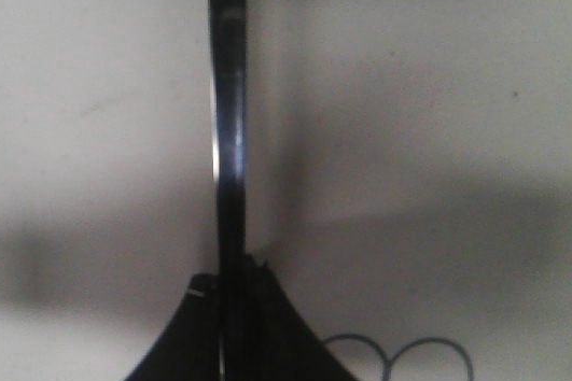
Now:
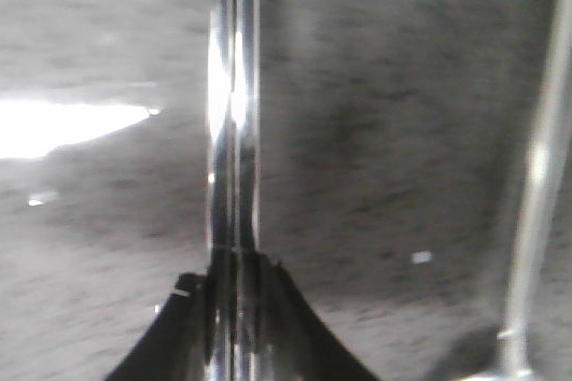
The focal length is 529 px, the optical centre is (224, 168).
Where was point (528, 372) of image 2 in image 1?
out of view
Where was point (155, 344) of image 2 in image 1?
on the gripper
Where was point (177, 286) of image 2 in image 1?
on the gripper
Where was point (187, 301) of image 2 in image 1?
on the gripper
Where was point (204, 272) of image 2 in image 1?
on the gripper
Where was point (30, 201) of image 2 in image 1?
out of view
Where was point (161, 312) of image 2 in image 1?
on the gripper
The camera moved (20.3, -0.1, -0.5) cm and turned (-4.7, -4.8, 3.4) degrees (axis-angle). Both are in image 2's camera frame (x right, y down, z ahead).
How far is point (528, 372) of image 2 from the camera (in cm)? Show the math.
Match in image 1: out of view, so can't triangulate
Depth ~ 14.2 cm
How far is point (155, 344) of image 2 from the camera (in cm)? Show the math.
Match in image 1: it moves with the camera, so can't triangulate
Depth ~ 8.4 cm
